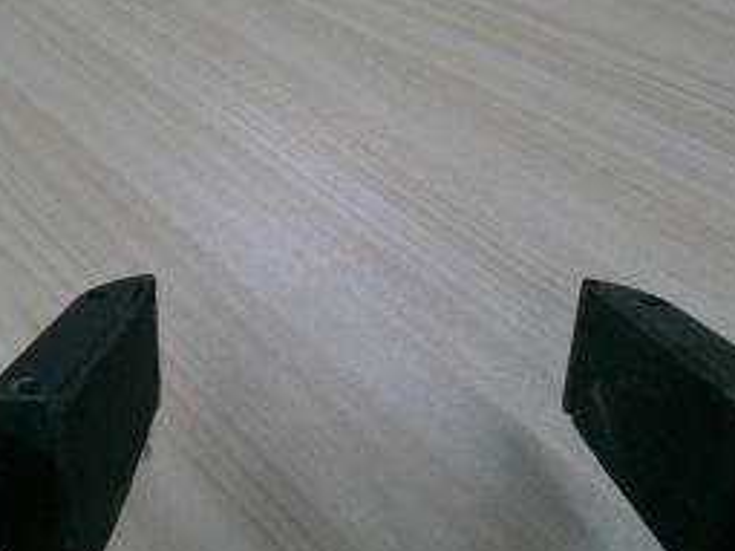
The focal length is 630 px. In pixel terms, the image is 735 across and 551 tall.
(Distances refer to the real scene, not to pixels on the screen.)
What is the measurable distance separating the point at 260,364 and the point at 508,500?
53 mm

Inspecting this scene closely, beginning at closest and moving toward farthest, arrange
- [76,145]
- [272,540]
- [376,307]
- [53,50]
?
[272,540]
[376,307]
[76,145]
[53,50]

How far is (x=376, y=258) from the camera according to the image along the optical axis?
0.14m

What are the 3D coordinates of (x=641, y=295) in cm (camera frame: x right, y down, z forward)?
(3.7, 0.3, 9.1)

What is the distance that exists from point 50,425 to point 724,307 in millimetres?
129

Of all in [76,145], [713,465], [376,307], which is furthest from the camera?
[76,145]

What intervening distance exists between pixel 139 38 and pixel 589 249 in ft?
0.47

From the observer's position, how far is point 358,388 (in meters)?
0.13

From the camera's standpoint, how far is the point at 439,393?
12.5 cm

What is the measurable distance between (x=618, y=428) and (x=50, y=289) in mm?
119

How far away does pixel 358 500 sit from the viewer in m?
0.11

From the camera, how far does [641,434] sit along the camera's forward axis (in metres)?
0.08

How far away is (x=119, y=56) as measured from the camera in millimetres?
181

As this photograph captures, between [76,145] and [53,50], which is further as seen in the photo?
[53,50]

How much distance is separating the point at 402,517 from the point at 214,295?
6.1 centimetres

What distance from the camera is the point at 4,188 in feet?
0.51

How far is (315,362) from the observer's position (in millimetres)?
129

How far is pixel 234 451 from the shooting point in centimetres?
11.9

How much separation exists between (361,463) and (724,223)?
0.317 feet

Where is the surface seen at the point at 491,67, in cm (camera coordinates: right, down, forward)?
(3.3, -5.7, 17.5)

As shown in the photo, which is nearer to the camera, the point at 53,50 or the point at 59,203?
the point at 59,203

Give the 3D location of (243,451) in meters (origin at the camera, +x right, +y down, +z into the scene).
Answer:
(-0.024, 0.034, 0.119)
